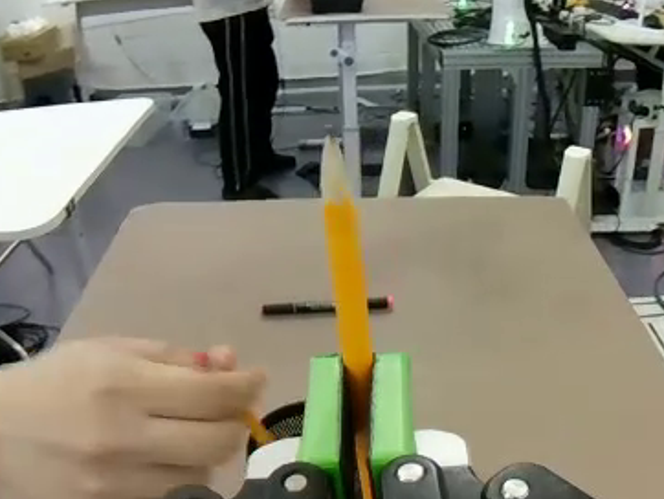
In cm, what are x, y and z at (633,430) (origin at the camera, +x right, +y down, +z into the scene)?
(25.3, 15.5, 50.8)

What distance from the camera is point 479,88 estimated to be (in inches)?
117.77

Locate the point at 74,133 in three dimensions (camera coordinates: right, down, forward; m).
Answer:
(-0.495, -0.219, 1.197)

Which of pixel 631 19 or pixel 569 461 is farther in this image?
pixel 631 19

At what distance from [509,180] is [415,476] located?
2656 millimetres

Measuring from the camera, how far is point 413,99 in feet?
11.164

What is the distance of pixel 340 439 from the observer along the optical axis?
12.6cm

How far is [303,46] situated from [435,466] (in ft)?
13.799

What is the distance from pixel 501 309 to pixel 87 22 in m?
3.971

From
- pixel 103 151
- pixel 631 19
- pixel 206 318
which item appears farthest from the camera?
pixel 631 19

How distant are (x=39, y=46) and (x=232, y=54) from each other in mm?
1964

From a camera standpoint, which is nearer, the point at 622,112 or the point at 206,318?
the point at 206,318

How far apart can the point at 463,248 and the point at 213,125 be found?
124.09 inches

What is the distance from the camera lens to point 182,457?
28.1 cm

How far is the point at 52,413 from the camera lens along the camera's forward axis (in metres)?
0.272

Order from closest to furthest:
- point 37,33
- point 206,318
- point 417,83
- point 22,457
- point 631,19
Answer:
1. point 22,457
2. point 206,318
3. point 631,19
4. point 417,83
5. point 37,33

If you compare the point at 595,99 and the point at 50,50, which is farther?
the point at 50,50

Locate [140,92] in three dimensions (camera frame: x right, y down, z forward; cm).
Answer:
(-127.4, -102.6, 419.6)

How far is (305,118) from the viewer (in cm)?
394.7

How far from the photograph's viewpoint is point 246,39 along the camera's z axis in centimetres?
244.2

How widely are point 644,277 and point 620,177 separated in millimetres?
504

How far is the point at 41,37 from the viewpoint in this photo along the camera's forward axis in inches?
145.31

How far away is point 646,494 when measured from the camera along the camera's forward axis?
449mm
